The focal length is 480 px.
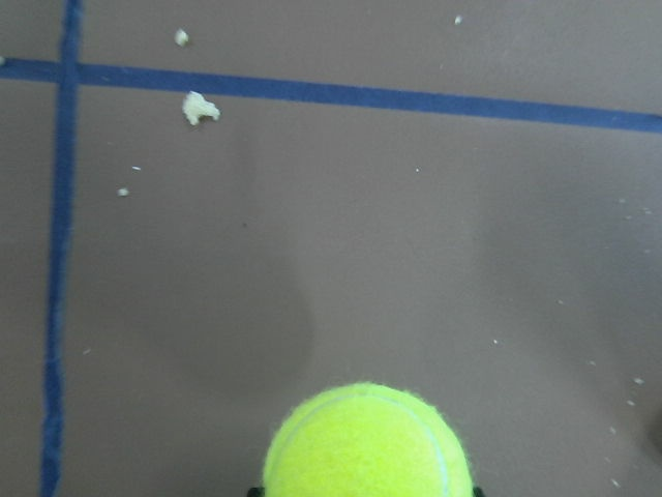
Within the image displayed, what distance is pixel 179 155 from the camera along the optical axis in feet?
0.771

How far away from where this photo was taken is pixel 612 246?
254mm

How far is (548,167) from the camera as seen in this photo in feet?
0.822

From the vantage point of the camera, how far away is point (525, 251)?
250mm

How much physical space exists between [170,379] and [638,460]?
0.823 feet

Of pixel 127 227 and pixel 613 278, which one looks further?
pixel 613 278

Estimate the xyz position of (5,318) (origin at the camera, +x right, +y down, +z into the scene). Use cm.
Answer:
(-15.6, 3.2, 22.9)

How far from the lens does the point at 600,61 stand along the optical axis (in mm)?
252

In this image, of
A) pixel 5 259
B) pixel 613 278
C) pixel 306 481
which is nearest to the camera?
pixel 306 481

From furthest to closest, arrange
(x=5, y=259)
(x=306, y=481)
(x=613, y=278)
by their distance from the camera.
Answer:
1. (x=613, y=278)
2. (x=5, y=259)
3. (x=306, y=481)

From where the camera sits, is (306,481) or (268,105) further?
(268,105)

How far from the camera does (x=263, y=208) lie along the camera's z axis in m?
0.239

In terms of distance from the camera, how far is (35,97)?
229 mm

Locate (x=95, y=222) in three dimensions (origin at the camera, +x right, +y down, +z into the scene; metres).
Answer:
(-0.114, -0.014, 0.232)

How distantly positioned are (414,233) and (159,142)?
0.439 feet

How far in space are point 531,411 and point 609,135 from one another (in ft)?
0.497

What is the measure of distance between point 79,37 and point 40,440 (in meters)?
0.195

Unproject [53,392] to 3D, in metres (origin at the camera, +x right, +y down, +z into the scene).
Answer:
(-0.134, 0.069, 0.231)

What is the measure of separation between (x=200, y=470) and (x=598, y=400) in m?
0.210

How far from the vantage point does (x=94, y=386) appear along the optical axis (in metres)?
0.233

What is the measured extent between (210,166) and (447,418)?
17.6 cm

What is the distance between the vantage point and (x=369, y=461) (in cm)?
13.1
